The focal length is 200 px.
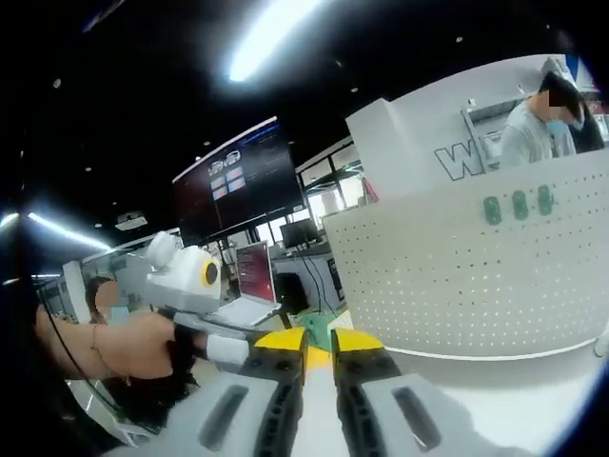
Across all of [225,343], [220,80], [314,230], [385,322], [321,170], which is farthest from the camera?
[321,170]

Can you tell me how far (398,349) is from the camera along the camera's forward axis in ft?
1.366

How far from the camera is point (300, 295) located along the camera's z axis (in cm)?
268.4

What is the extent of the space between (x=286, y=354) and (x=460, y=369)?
0.432 m

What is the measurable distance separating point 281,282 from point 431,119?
10.039 ft

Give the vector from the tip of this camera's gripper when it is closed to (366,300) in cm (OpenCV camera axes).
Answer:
(10.9, 10.5, 32.7)

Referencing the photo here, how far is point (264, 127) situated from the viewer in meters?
0.627

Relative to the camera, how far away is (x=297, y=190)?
625 millimetres

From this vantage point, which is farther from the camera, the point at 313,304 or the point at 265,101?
the point at 313,304

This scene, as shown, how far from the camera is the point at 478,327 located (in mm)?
260

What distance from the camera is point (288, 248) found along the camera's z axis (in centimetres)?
305.4

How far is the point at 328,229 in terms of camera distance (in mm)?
488

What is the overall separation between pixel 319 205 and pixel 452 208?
4.588 metres

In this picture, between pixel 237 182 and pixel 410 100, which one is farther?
pixel 410 100

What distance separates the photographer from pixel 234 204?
0.686 metres

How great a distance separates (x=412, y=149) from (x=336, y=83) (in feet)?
4.473

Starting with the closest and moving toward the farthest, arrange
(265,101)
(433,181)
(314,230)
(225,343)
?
(225,343), (265,101), (433,181), (314,230)

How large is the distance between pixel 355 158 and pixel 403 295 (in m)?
3.906

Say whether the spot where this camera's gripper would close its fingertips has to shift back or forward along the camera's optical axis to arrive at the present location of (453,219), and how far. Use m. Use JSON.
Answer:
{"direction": "forward", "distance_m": 0.146}

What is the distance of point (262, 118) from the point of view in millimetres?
2447

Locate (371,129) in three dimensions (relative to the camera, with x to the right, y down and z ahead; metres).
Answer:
(0.806, -1.524, 2.609)

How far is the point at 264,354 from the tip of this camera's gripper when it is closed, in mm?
67

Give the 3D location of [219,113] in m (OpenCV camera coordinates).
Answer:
(-1.226, -1.508, 1.989)

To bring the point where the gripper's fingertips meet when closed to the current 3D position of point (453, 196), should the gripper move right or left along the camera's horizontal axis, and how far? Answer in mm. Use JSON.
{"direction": "right", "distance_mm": 207}

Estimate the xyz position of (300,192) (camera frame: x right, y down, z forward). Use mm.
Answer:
(-52, -128, 625)

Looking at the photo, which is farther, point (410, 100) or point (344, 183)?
point (344, 183)

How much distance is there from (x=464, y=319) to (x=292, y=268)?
264.2 centimetres
